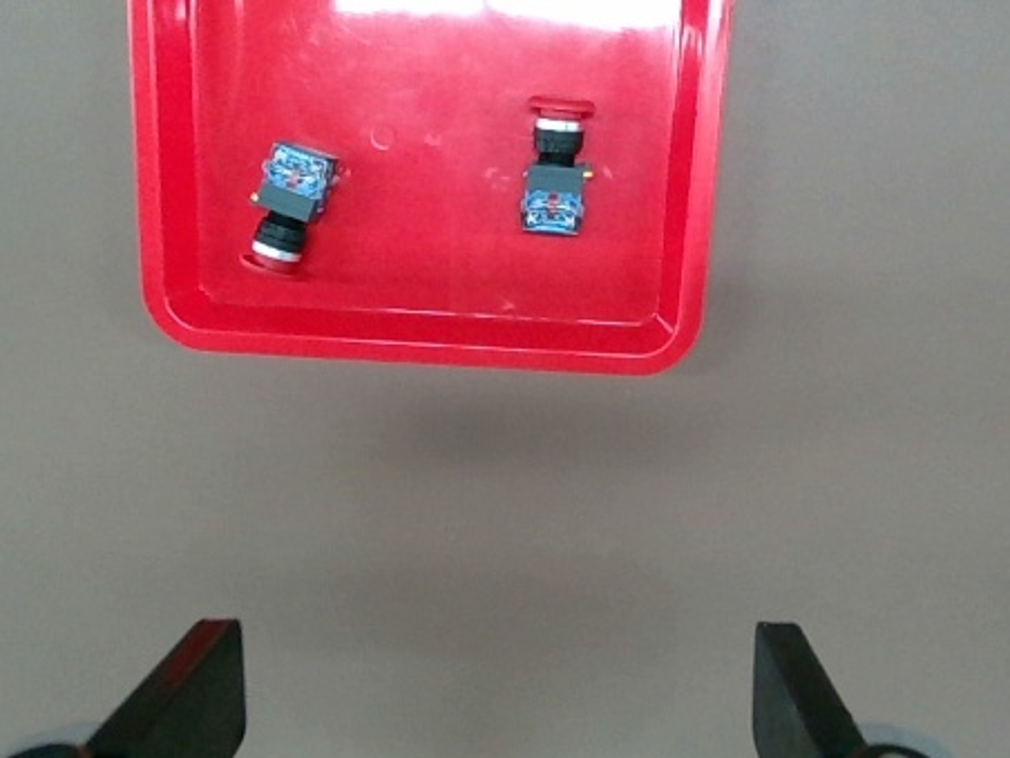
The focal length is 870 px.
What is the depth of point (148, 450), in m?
0.565
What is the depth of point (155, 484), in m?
0.570
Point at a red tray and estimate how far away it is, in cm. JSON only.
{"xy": [383, 30], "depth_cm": 50.7}
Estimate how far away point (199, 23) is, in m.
0.505
